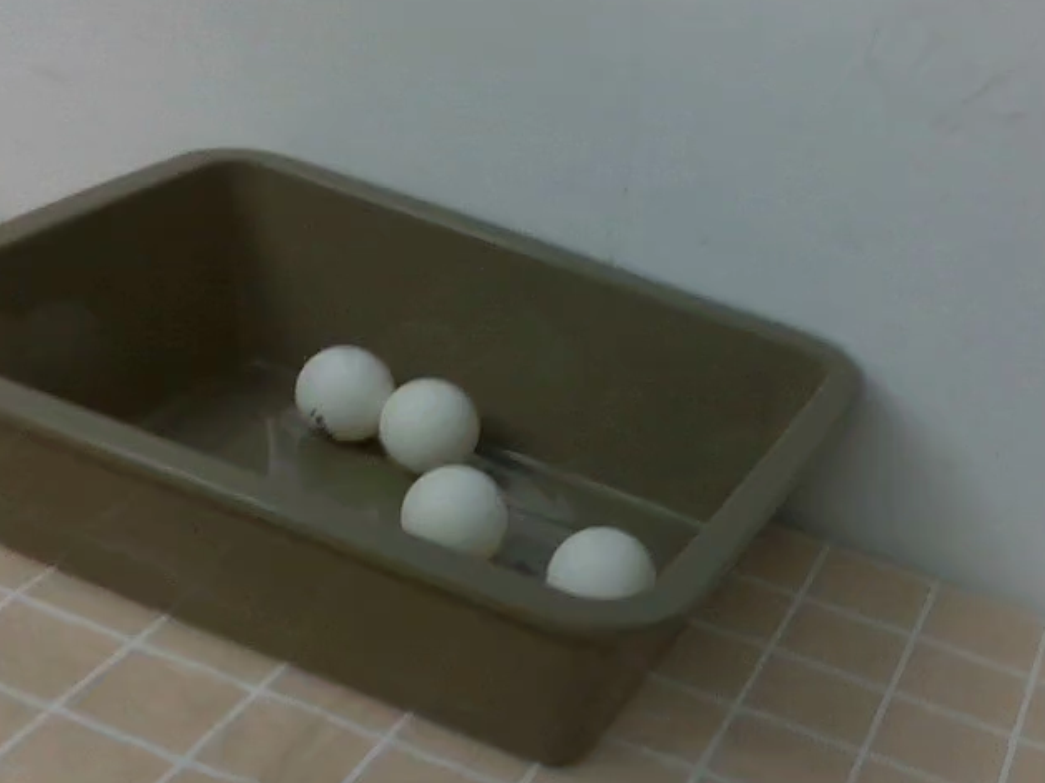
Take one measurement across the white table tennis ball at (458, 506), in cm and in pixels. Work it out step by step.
Real size ≈ 3.9 cm
Edges: (408, 490), (507, 523)
Size in pixels = sqrt((507 - 408)^2 + (523 - 490)^2) = 104 px
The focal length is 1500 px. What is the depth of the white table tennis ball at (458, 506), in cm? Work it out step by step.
Depth = focal length * real size / size in pixels = 1500 * 3.9 / 104 = 56.2 cm
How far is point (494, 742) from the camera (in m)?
0.494
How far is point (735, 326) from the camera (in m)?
0.600
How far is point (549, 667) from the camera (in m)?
0.452
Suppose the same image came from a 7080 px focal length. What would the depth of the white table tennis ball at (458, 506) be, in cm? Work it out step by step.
Depth = focal length * real size / size in pixels = 7080 * 3.9 / 104 = 265.5 cm
